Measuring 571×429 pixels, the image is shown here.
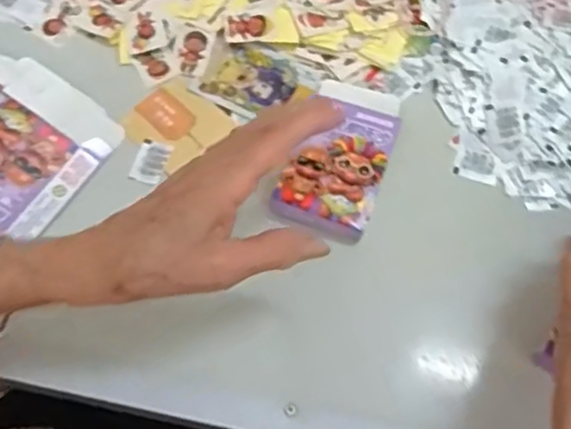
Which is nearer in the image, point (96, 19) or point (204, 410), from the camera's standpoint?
point (204, 410)

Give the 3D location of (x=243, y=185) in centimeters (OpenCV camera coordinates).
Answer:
(-2.1, -1.6, 32.5)

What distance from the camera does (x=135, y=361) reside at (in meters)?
0.412

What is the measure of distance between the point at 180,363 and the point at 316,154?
0.159 metres

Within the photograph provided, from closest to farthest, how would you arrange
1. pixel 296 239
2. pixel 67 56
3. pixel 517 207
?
pixel 296 239, pixel 517 207, pixel 67 56

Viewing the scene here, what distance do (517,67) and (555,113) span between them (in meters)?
0.045

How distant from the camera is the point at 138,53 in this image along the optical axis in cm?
49.2

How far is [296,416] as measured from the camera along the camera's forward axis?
39.9 centimetres

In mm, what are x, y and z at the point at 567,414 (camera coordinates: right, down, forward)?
(126, 88, 290)

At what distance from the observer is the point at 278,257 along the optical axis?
1.104ft

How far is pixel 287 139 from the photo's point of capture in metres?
0.328

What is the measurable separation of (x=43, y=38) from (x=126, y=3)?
0.231 feet

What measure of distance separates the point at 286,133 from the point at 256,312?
0.140 metres

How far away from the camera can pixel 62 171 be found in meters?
0.451

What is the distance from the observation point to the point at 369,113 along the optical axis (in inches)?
17.75

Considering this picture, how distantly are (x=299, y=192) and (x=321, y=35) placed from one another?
0.462 ft

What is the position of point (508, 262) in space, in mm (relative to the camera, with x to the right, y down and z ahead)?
(153, 32, 435)

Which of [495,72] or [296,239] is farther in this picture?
[495,72]

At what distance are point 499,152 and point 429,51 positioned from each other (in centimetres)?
10.0

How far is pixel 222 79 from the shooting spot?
0.487 m

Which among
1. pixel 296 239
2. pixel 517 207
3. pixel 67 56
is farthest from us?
pixel 67 56

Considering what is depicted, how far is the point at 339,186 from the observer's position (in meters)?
0.427
